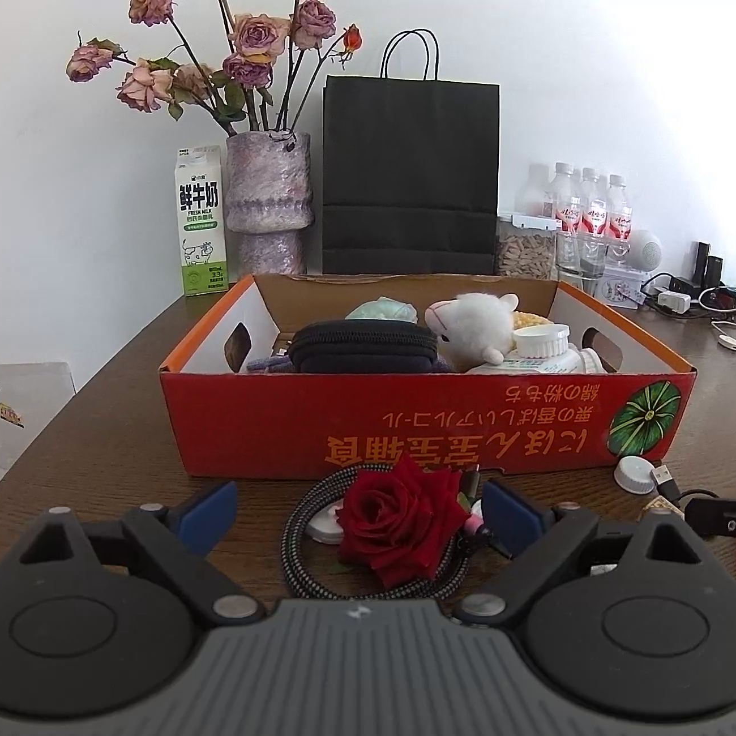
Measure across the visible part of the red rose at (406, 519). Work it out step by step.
True size ~ 4.9 cm
Opposite edges: (349, 487), (447, 543)
Size in pixels = sqrt((447 - 349)**2 + (543 - 487)**2) = 113 px
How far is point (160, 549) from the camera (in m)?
0.07
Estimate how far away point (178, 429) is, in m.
0.22
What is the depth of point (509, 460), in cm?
23.3
